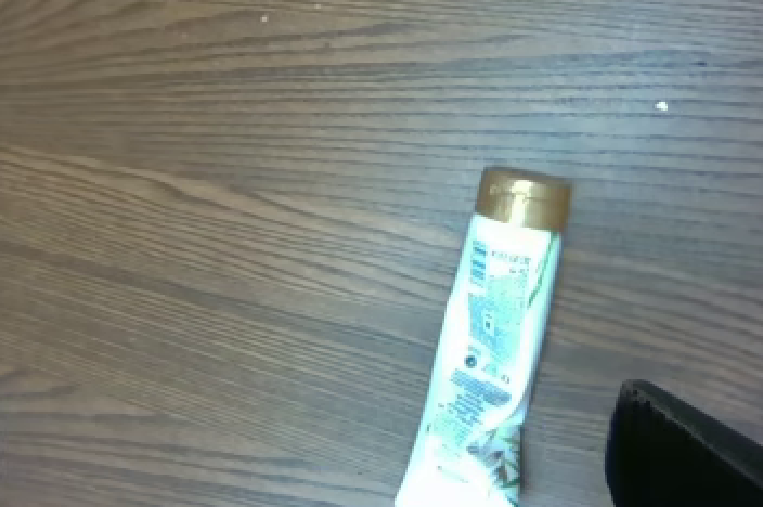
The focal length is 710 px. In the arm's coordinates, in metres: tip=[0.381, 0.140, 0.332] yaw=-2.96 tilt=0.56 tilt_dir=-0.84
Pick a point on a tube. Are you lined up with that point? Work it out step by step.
Tube: at (460, 488)
Spot straight below the gripper: (473, 248)
Offset right in the picture ~ -0.007 m
Offset up in the picture ~ -0.131 m
Picture right, in the arm's axes = (cos(yaw), sin(yaw)) = (cos(-2.96), sin(-2.96)) = (-0.984, -0.181)
Picture up, in the arm's axes = (-sin(yaw), cos(yaw)) = (0.181, -0.984)
Move = offset right * picture right + offset up * picture up = -0.007 * (-0.984, -0.181) + (-0.131) * (0.181, -0.984) = (-0.017, 0.130) m
Goal = tip + move = (0.381, 0.140) + (-0.017, 0.130) = (0.364, 0.270) m
Distance to move = sqrt((-0.017)**2 + 0.130**2) = 0.131 m
Lined up (within 0.02 m)? 0.131 >= 0.02, so no
